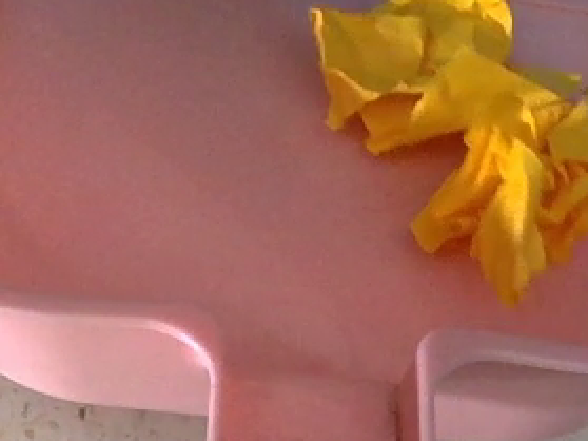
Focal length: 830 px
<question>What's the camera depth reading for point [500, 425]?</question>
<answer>11.6 cm</answer>
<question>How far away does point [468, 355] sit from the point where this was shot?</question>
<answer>9.7 cm</answer>
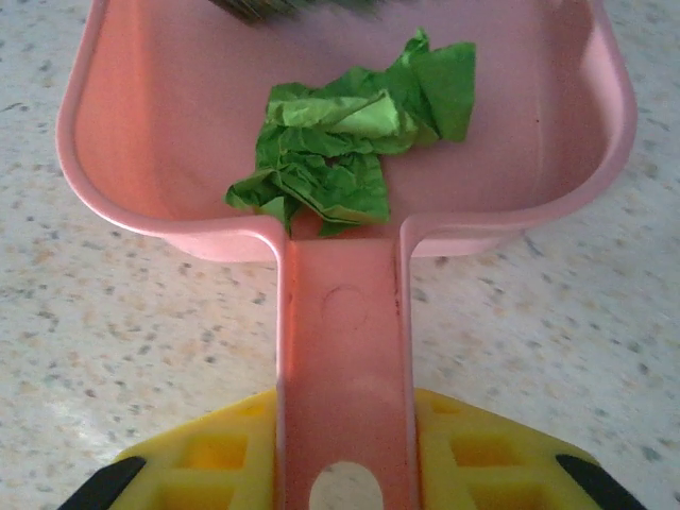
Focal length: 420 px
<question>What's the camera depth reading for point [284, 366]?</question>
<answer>8.1 cm</answer>
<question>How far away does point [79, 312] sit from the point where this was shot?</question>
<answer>11.9 cm</answer>
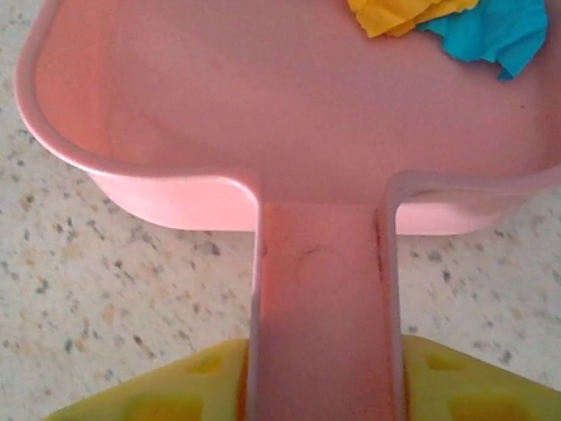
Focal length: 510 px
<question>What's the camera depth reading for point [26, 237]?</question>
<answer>14.3 cm</answer>
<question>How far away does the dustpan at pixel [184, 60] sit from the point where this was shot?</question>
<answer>15.2 cm</answer>
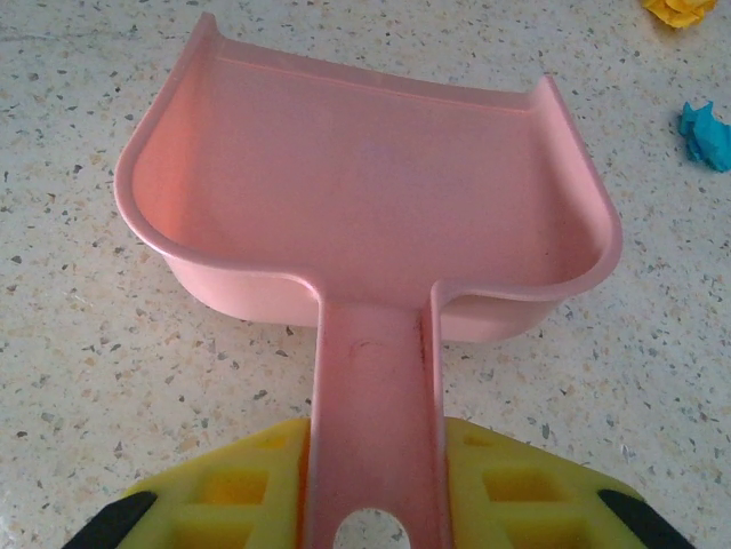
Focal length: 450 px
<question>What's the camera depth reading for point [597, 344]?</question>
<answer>16.8 cm</answer>
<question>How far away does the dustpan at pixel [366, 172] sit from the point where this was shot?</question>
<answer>16.1 cm</answer>
